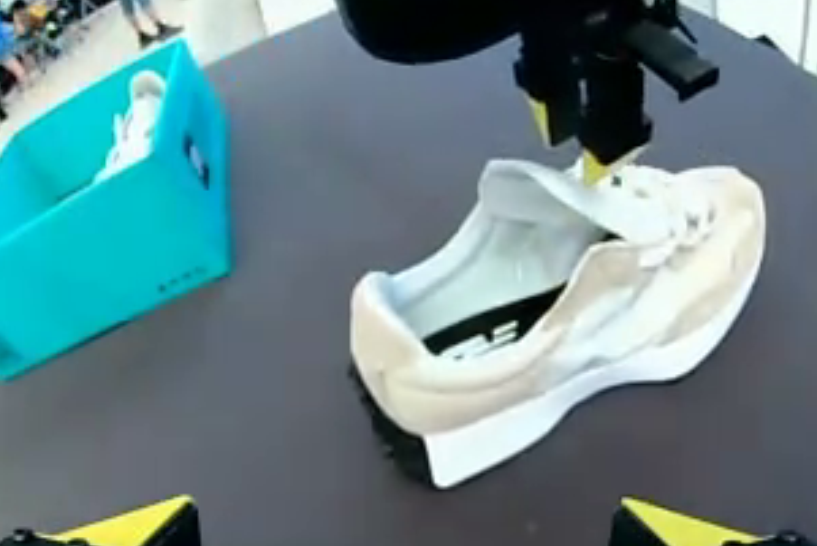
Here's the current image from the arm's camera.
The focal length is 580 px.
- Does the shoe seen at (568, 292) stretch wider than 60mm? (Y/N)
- Y
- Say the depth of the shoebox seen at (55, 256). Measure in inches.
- approximately 17.0in
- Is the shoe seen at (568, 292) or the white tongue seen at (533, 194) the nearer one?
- the shoe
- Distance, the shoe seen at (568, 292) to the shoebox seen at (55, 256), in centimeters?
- approximately 41.9cm
